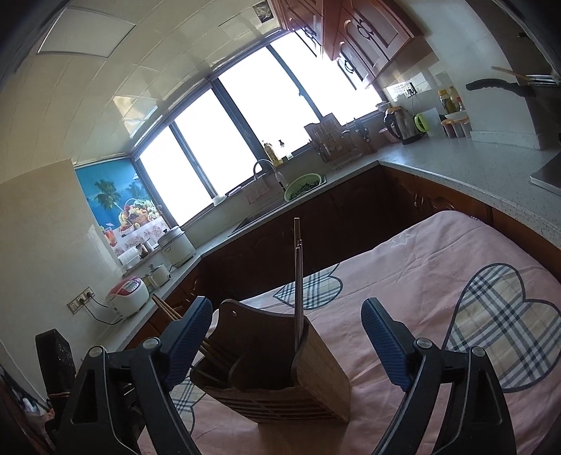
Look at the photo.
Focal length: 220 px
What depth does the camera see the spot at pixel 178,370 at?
7 centimeters.

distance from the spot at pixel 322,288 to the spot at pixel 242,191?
153 centimeters.

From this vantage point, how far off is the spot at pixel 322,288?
44 centimeters.

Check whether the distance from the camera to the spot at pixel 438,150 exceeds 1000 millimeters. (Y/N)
N.

